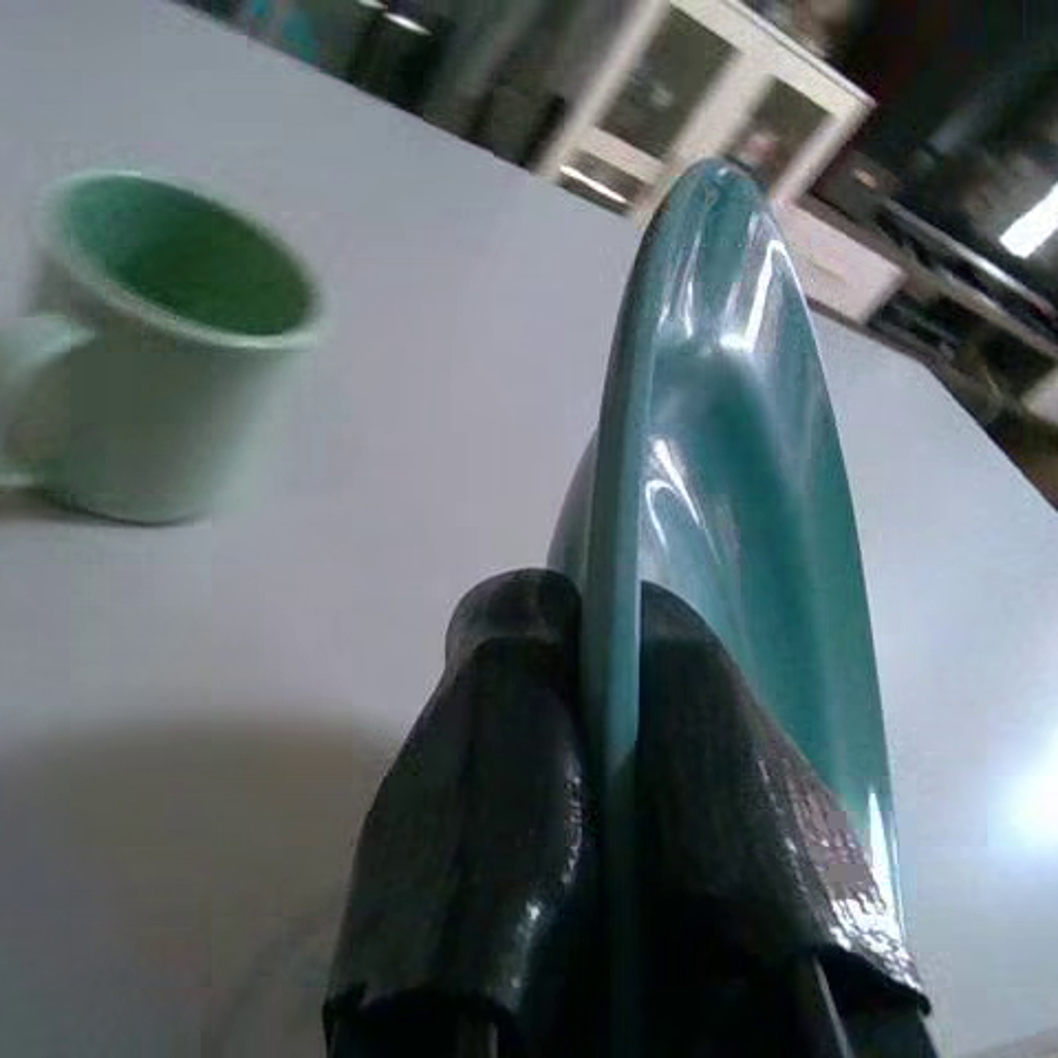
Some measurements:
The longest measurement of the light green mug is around 10.8 cm.
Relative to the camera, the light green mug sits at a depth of 23.6 cm.
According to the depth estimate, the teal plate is 20.0 cm from the camera.
